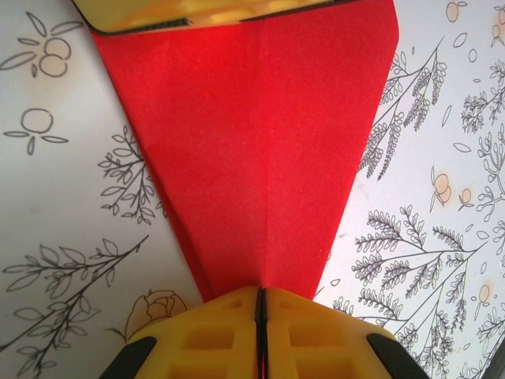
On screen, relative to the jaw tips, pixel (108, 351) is lower.
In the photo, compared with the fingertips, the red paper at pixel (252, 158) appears higher.
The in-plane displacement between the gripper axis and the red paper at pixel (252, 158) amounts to 0.3 cm left and 4.1 cm up.
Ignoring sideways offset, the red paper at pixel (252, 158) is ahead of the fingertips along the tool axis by 1.7 cm.
